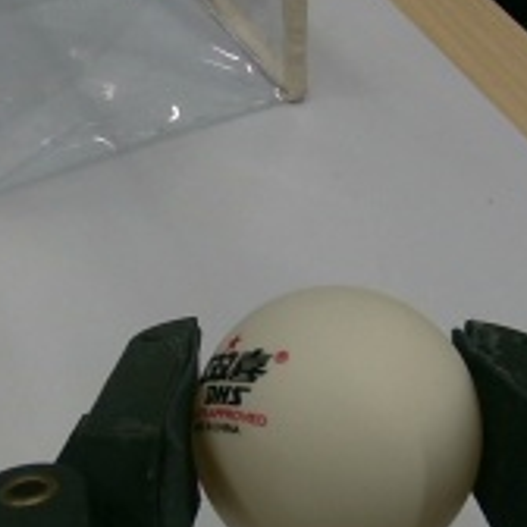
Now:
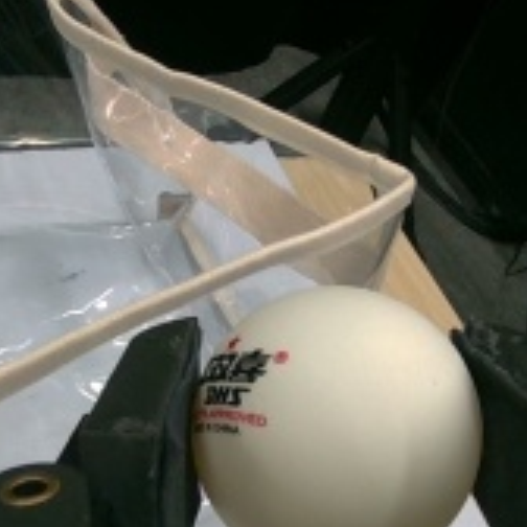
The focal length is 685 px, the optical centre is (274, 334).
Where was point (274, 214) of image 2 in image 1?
out of view
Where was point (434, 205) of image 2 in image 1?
out of view
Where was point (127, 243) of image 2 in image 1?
out of view
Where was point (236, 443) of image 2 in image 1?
moved
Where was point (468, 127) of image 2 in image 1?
out of view
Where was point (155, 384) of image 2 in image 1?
on the gripper
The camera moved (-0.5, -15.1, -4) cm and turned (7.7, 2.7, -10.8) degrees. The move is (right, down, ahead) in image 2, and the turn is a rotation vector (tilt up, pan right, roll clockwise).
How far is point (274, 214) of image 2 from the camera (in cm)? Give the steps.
In image 1: out of view, so can't triangulate
Depth ≈ 28.8 cm
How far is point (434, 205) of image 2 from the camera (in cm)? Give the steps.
In image 1: out of view, so can't triangulate
Depth ≈ 161.8 cm
